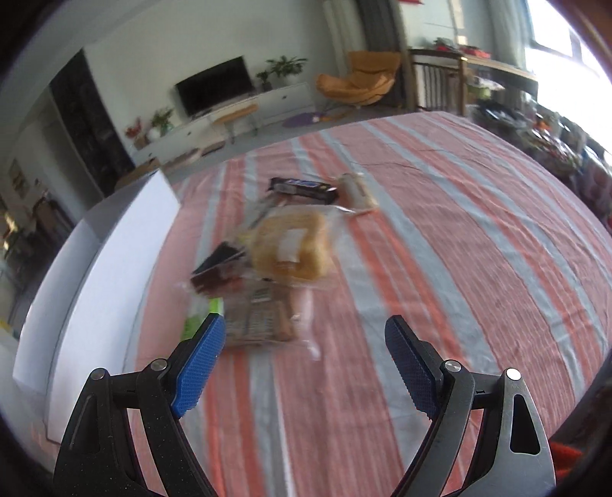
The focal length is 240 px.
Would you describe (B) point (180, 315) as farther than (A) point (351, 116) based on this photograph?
No

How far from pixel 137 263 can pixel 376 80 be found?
199.9cm

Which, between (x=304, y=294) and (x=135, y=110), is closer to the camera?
(x=304, y=294)

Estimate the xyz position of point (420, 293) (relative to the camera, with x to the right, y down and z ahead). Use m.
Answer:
(0.115, 0.039, 0.206)

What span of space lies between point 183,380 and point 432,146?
0.517m

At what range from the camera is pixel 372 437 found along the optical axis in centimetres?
13.3

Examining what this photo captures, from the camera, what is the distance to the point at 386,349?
18.1 centimetres

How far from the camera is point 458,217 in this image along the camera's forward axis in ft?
0.839

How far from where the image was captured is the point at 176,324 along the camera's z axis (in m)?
0.250

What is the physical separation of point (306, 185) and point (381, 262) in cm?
16.0

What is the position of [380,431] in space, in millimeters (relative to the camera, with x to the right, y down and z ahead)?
(59, 136, 135)

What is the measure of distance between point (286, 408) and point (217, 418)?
0.222 ft

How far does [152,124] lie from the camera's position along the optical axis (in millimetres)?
2183

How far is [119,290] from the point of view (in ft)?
0.826

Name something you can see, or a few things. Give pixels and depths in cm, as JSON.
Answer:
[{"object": "dark chocolate bar", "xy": [304, 189], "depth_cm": 33.2}, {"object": "bagged bread loaf", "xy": [293, 250], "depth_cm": 20.9}]

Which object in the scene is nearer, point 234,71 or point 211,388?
point 211,388

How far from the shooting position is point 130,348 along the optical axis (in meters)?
0.236

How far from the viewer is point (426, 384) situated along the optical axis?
64 millimetres
